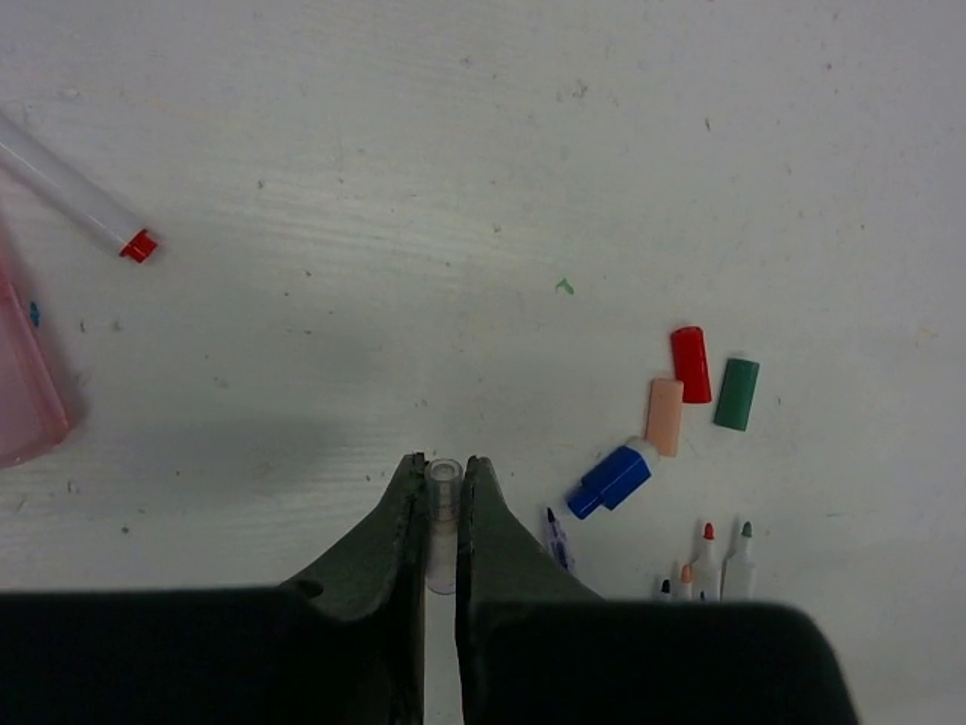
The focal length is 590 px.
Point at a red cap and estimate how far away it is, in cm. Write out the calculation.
Pixel: (689, 354)
Opposite edges: (685, 328), (695, 401)
Size in pixels = sqrt((695 - 685)**2 + (401 - 328)**2) = 74 px
Actual size ~ 3.0 cm
Depth = focal length * actual size / size in pixels = 590 * 3.0 / 74 = 23.9 cm
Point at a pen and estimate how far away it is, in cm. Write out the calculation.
Pixel: (27, 159)
Opposite edges: (57, 208), (82, 175)
Size in pixels = sqrt((82 - 57)**2 + (208 - 175)**2) = 41 px
Actual size ~ 1.0 cm
Depth = focal length * actual size / size in pixels = 590 * 1.0 / 41 = 14.4 cm
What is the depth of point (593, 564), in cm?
24.3
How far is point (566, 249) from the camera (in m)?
0.213
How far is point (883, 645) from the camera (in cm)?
34.9
